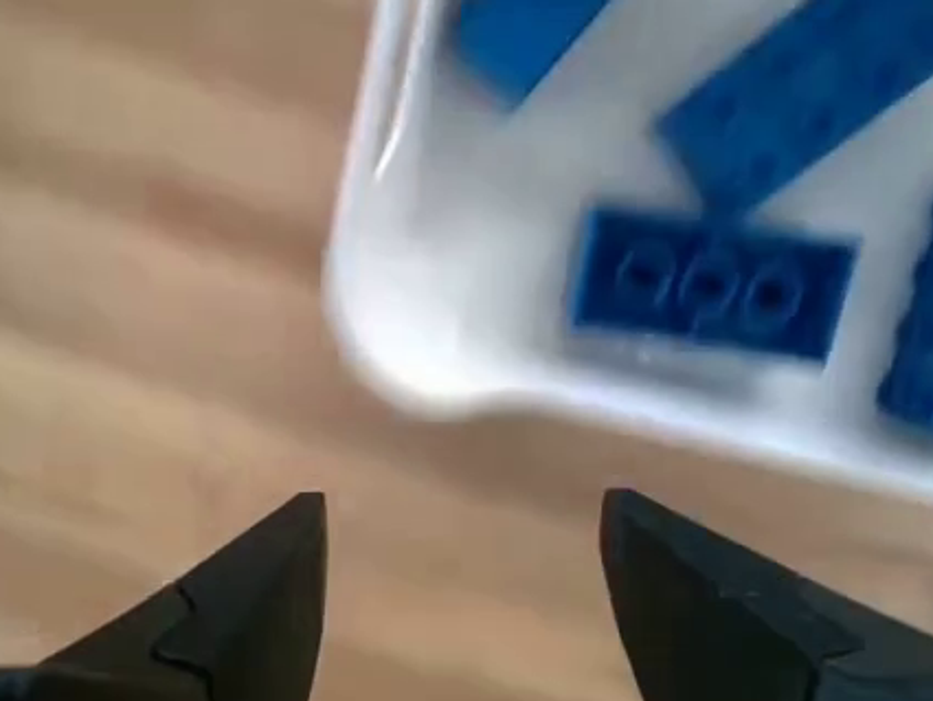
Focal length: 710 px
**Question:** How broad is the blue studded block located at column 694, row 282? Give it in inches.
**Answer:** 1.1 in

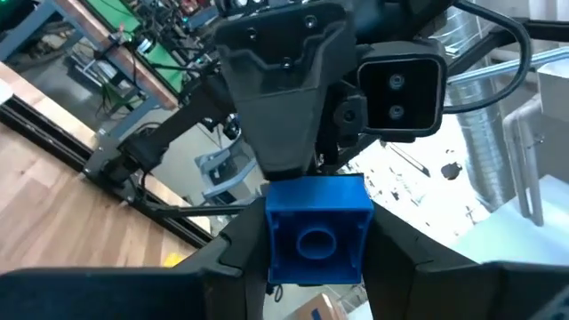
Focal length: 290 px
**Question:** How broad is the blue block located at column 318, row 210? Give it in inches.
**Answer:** 1.2 in

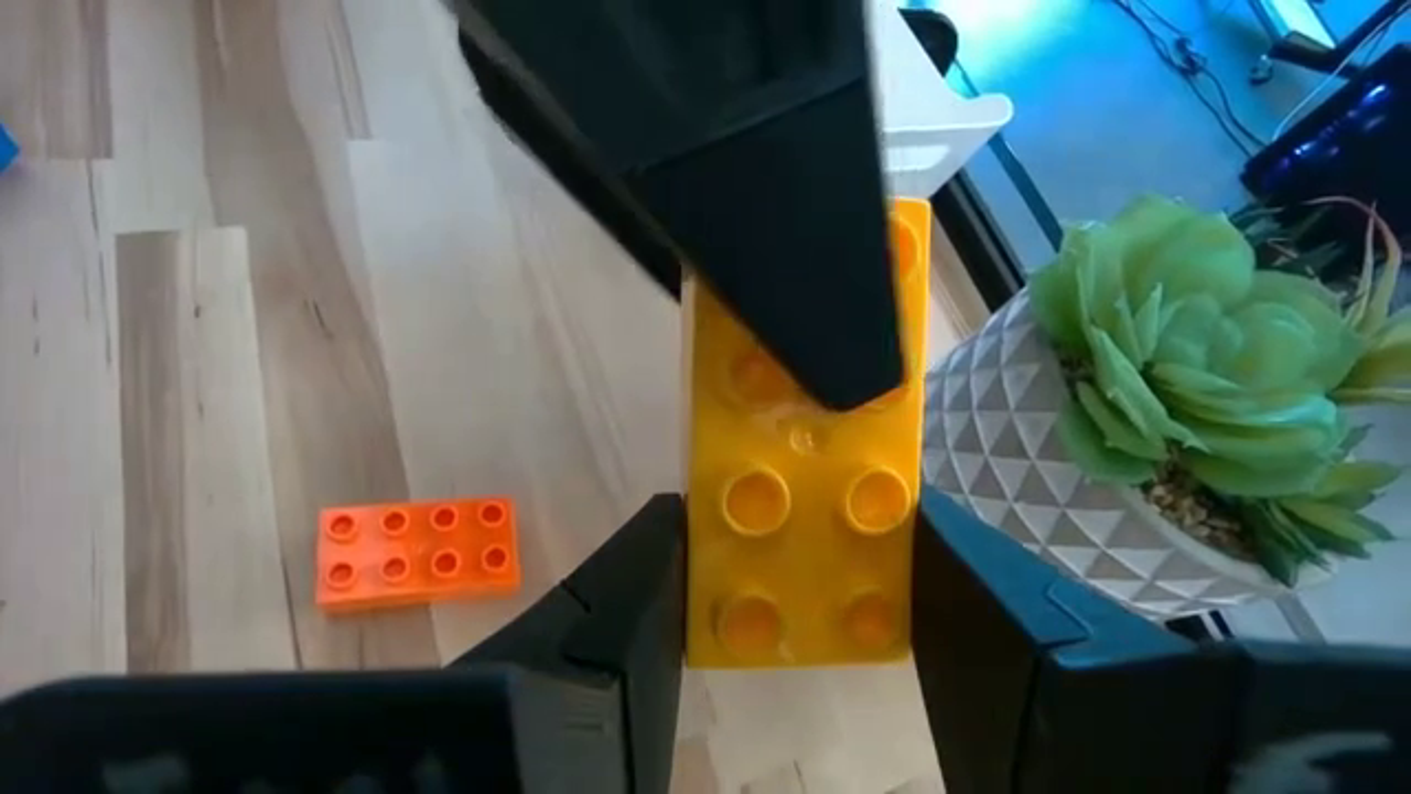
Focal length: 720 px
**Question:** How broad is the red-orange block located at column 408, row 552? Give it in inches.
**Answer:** 1.3 in

